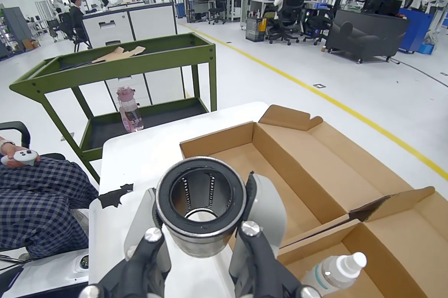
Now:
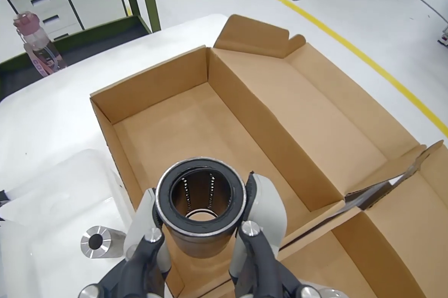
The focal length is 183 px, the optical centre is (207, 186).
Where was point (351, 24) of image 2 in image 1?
[369, 106]
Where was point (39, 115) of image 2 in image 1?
[134, 153]
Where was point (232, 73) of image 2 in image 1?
[270, 137]
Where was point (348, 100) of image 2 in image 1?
[355, 159]
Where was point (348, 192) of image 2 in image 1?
[351, 209]
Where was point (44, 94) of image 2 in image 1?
[139, 141]
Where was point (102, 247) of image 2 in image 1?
hidden
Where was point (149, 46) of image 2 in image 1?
[212, 118]
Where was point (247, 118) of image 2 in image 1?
[279, 165]
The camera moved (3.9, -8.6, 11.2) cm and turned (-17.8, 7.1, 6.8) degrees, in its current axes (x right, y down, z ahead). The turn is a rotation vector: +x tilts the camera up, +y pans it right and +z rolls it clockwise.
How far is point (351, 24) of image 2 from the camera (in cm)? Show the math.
Match in image 1: (369, 106)
Lens distortion: too large to triangulate
Depth by eye ≈ 140.6 cm
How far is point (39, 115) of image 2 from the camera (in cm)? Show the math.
Match in image 1: (134, 153)
Lens distortion: too large to triangulate
Depth by eye ≈ 35.9 cm
